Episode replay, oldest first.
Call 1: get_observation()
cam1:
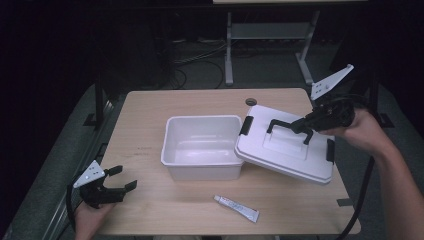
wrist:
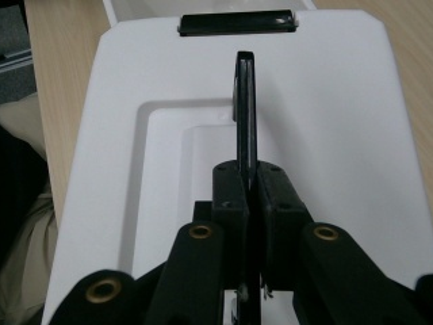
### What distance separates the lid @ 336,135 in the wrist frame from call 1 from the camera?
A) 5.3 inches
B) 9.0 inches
A

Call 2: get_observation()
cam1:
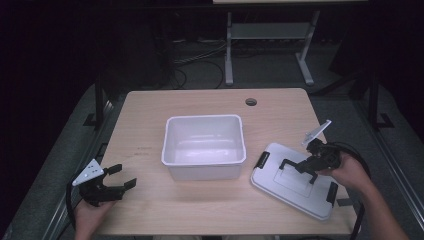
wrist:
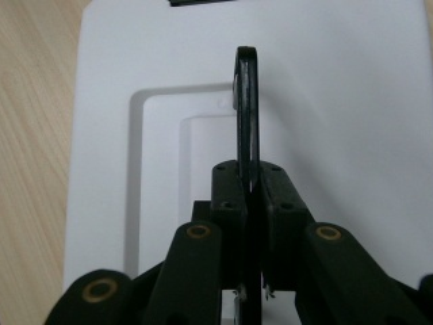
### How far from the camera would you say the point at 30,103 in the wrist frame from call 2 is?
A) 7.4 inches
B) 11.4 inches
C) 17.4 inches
A

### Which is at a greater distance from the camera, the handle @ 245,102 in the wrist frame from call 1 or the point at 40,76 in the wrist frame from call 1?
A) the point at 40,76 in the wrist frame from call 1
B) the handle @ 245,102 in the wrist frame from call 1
A

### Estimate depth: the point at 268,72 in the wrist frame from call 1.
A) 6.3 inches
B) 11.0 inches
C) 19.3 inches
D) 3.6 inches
A

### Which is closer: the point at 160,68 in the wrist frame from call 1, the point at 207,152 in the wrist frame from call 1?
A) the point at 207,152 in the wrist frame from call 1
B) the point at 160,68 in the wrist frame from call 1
A

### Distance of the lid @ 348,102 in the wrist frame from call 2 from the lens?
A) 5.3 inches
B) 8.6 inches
A

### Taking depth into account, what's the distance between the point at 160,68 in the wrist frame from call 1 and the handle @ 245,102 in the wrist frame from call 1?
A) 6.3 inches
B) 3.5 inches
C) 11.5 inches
B

